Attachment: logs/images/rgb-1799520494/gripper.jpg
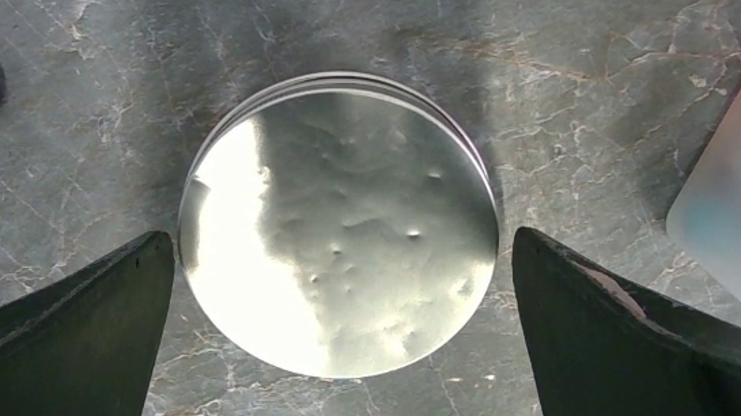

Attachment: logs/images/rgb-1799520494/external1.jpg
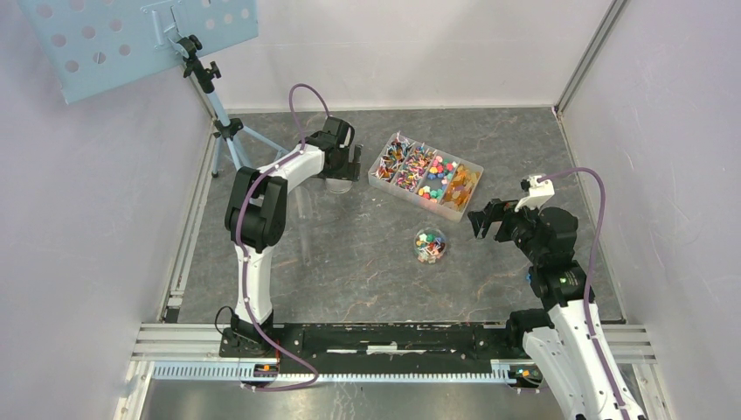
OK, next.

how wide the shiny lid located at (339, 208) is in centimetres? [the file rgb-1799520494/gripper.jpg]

Approximately 8.1 centimeters.

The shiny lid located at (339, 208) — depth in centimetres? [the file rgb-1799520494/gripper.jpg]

Approximately 14.8 centimeters.

